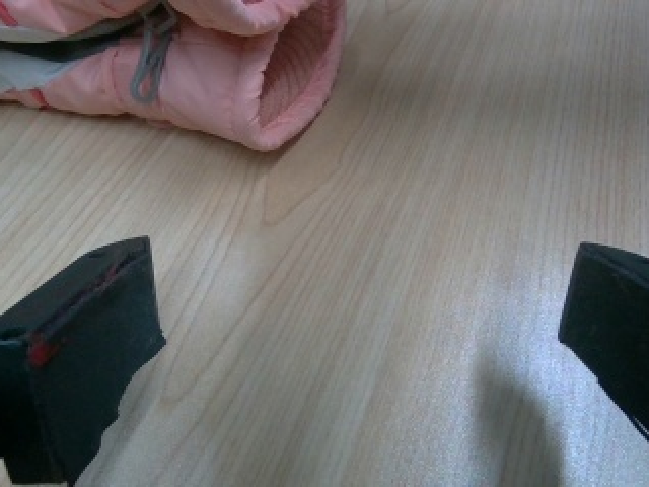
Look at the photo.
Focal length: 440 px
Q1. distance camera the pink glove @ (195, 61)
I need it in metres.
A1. 0.140 metres.

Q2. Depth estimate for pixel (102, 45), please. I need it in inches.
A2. 6.1 inches.

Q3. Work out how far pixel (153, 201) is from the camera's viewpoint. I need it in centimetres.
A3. 14.9 centimetres.

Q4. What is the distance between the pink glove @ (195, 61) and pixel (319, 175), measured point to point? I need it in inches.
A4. 2.1 inches.

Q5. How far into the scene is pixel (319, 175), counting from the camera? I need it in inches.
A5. 5.9 inches.

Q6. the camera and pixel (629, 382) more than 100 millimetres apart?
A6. No.

